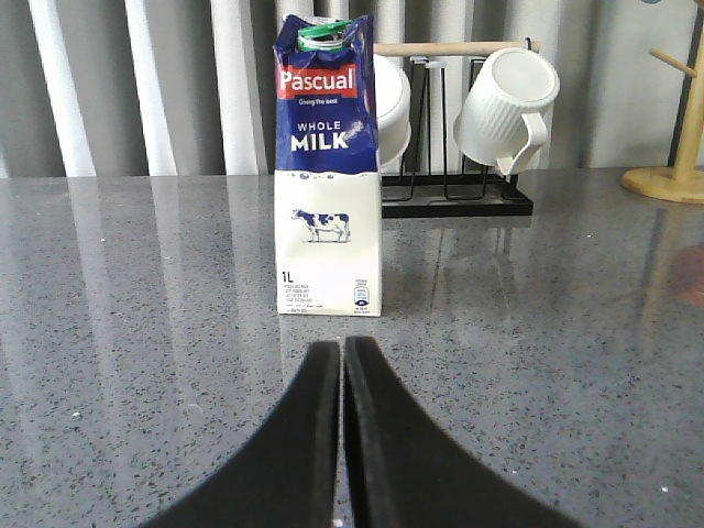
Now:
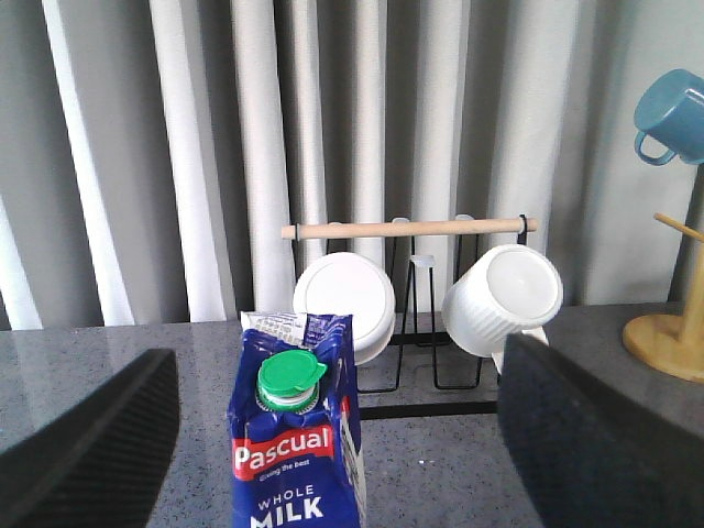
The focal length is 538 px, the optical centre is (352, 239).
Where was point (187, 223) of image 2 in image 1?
[225, 75]
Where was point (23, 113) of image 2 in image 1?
out of view
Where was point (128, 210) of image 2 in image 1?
[173, 61]
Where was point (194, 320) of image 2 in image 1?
[229, 173]
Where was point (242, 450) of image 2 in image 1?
[286, 74]
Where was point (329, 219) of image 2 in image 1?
hidden
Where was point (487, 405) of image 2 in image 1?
[492, 206]
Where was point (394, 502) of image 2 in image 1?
[406, 253]
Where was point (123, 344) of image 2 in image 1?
[168, 184]
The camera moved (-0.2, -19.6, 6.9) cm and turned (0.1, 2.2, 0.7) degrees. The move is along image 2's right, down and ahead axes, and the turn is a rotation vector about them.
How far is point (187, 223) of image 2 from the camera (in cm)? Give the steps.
Same point in image 1: (225, 75)
Lens distortion: small
Corrected for the turn = (225, 75) rotated by (-0.1, -2.2, -0.7) degrees = (201, 76)
Parallax in y = 76 - 223 = -147 px
Pixels from centre = 76 - 239 = -163 px
Depth = (focal length * move down - pixels from centre * move ahead) / parallax = (538 * (-19.6) - (-163) * 6.9) / (-147) = (-10544.8 - (-1124.7)) / (-147) = -9420.1 / (-147) = 64.1 cm
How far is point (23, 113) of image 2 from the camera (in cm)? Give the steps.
Same point in image 1: out of view, so can't triangulate
Depth by eye ~ 60.4 cm
